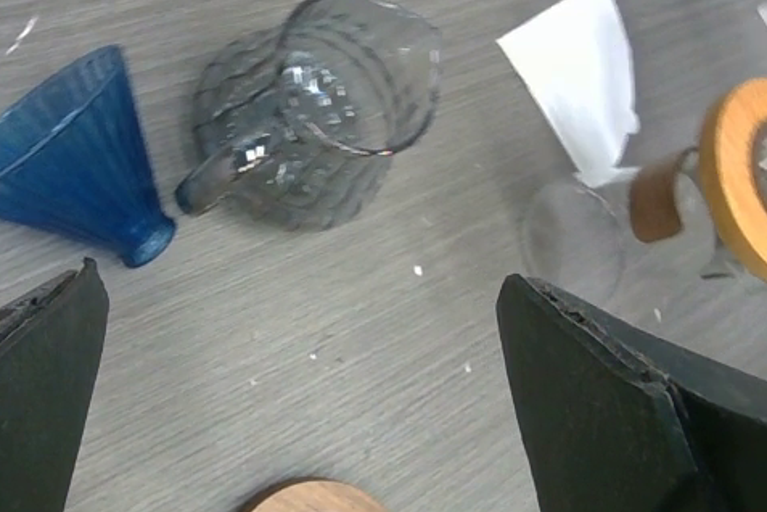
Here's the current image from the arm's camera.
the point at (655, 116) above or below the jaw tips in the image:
Above.
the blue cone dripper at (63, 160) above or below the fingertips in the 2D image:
Above.
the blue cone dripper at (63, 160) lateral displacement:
0.096 m left.
